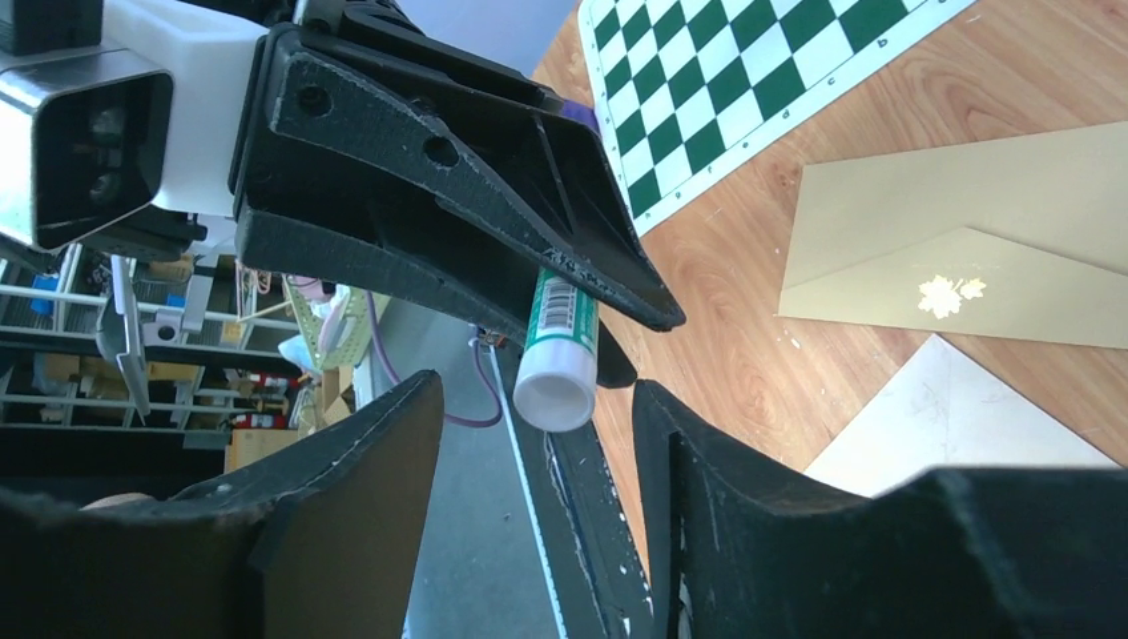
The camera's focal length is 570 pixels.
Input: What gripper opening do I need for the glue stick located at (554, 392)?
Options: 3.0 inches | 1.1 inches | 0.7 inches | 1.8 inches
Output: 0.7 inches
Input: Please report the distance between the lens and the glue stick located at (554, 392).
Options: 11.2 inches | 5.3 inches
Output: 5.3 inches
